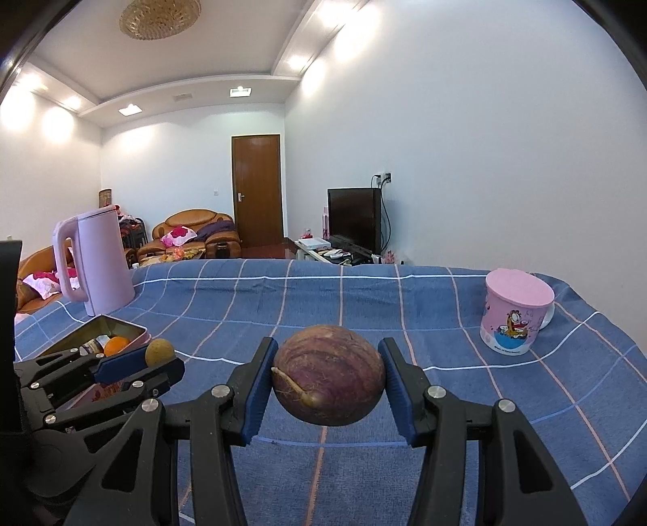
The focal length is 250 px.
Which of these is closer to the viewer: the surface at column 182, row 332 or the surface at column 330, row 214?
The surface at column 182, row 332
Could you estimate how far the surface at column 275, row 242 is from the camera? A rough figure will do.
~15 feet
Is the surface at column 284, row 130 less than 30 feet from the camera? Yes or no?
Yes
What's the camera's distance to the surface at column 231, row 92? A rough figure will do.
~10 feet
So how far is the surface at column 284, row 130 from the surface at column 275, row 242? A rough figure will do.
~7 feet
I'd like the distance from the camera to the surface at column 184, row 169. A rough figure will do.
~11 feet
